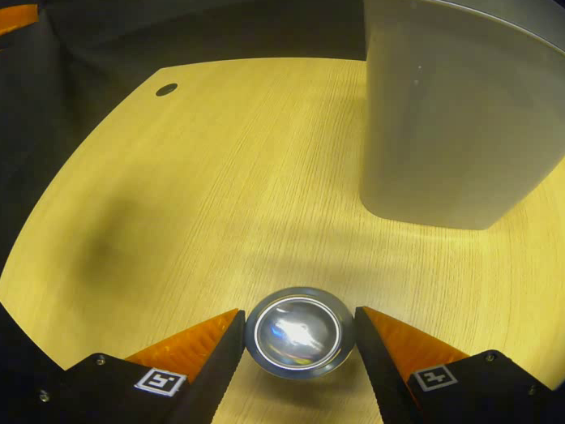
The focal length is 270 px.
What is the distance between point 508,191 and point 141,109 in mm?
614

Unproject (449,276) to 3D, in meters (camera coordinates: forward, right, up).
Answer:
(0.213, 0.165, -0.076)

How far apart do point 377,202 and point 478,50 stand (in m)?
0.183

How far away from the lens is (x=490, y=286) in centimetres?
19.7

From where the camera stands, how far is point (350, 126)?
1.093 feet

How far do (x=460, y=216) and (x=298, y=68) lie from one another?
16.61 inches

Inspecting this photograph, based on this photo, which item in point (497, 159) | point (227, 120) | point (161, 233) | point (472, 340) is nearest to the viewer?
point (497, 159)

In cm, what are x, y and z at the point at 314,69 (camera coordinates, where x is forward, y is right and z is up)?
(42.9, 5.6, 31.3)

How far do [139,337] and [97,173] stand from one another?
31.5 cm

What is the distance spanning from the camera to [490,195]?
0.176 m

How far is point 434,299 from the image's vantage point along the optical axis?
0.204m

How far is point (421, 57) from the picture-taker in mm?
97

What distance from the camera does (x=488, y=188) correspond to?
0.168 m

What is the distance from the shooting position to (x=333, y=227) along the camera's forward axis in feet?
0.856

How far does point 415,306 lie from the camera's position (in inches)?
8.05

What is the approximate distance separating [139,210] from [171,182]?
60mm

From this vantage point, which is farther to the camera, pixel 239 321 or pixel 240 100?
pixel 240 100

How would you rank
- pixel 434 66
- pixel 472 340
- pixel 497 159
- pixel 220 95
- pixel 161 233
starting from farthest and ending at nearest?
pixel 220 95
pixel 161 233
pixel 472 340
pixel 497 159
pixel 434 66

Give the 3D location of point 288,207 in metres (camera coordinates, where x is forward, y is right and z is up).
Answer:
(0.280, 0.006, 0.006)

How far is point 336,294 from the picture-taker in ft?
0.729

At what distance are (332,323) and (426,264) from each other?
0.152m

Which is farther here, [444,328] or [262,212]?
[262,212]
